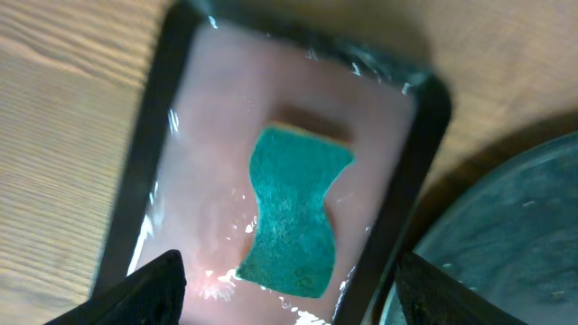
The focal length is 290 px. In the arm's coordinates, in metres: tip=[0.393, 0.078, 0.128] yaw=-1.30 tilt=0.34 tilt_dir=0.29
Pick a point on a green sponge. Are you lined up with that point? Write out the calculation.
Green sponge: at (300, 161)
Going straight down, the gripper lands at: (290, 193)
Gap right in the picture ≈ 0.006 m
Gap up in the picture ≈ 0.023 m
Picture right, in the arm's axes = (cos(yaw), sin(yaw)) = (cos(-1.30), sin(-1.30)) = (0.267, -0.964)
Picture up, in the arm's axes = (-sin(yaw), cos(yaw)) = (0.964, 0.267)
Move = gap right × picture right + gap up × picture up = 0.006 × (0.267, -0.964) + 0.023 × (0.964, 0.267) = (0.024, 0.000) m
New position = tip + move = (0.393, 0.078) + (0.024, 0.000) = (0.417, 0.078) m
Length of the move = √(0.024² + 0.000²) = 0.024 m
Lined up (within 0.02 m)? 0.024 ≥ 0.02, so no
